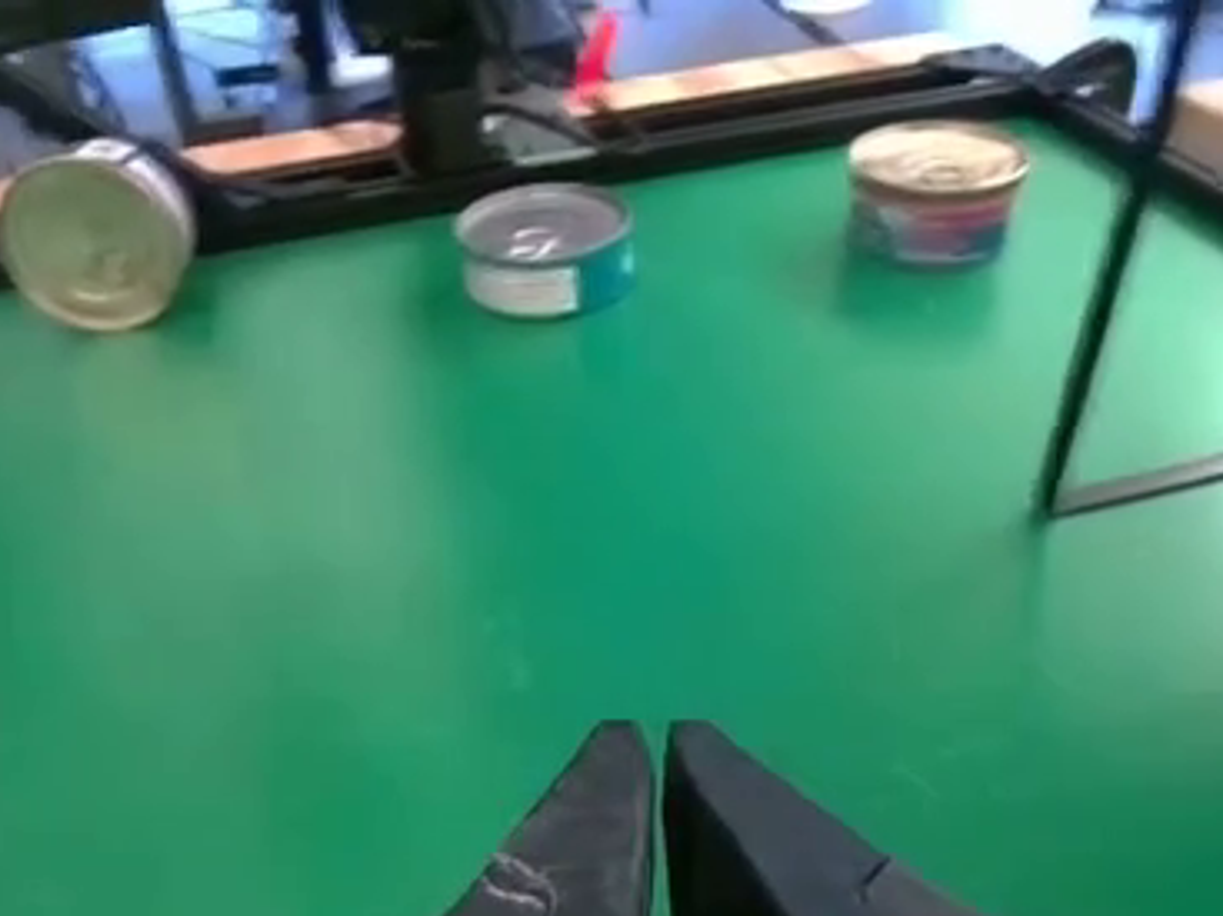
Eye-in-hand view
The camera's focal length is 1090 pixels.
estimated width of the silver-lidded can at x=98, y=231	8.9 cm.
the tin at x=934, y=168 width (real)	7.4 cm.
